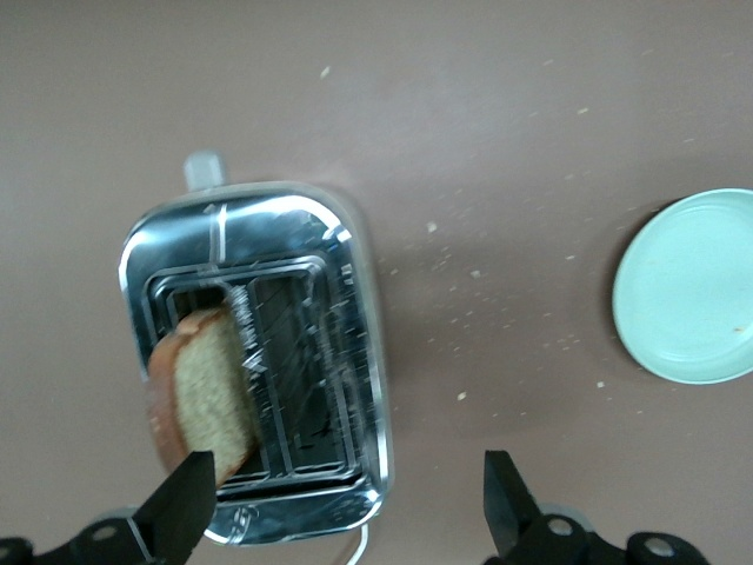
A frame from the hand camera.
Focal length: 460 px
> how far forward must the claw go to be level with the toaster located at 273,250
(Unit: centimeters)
11.7 centimetres
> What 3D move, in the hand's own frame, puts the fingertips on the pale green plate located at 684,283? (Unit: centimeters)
32.1 centimetres right / 4.0 centimetres up / 30.4 centimetres forward
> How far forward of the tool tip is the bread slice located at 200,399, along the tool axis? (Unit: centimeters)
10.8 centimetres
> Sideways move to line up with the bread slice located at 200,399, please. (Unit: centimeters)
9.8 centimetres left
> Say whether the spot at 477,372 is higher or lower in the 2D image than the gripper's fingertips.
higher
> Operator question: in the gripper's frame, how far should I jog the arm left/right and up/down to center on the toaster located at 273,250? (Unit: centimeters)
5.4 centimetres left / 7.5 centimetres up
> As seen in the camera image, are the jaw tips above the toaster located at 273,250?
no
